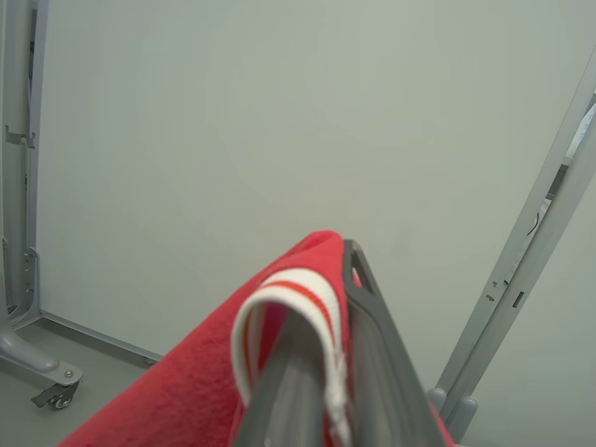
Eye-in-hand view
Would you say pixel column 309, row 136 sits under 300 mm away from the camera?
no

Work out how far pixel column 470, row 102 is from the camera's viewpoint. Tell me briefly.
That's 484 mm.

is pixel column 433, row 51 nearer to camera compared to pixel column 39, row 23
yes

